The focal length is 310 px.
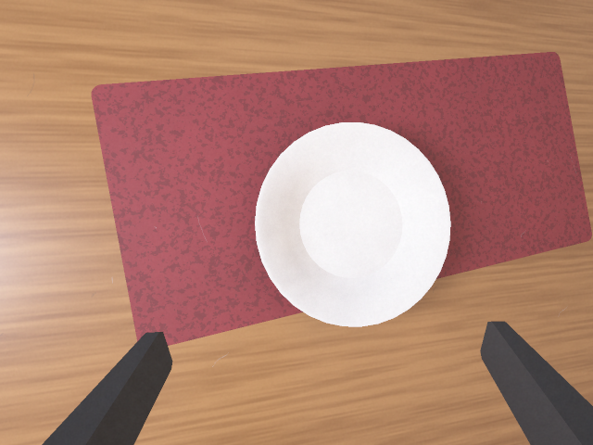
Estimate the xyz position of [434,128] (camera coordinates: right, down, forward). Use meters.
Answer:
(0.131, -0.089, 0.278)

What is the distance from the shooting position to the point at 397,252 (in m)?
0.264

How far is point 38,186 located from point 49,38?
0.359ft

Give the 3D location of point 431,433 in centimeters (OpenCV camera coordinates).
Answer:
(12.4, 19.1, 26.7)

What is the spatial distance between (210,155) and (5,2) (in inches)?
6.87

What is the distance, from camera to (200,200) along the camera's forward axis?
0.827ft

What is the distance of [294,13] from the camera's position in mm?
267

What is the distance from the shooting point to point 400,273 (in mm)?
258

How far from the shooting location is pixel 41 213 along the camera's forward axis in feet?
0.787

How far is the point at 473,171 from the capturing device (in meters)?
0.281

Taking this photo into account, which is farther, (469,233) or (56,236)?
(469,233)

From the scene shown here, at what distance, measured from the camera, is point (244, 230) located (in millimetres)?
255

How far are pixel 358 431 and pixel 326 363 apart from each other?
66 millimetres

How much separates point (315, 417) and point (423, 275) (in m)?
0.150

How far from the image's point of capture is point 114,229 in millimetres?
245
